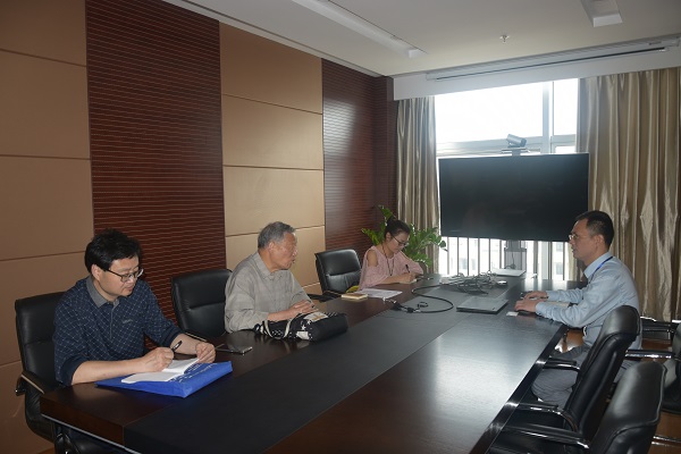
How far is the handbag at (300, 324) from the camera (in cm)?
244.2
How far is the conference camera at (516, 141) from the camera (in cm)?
446.0
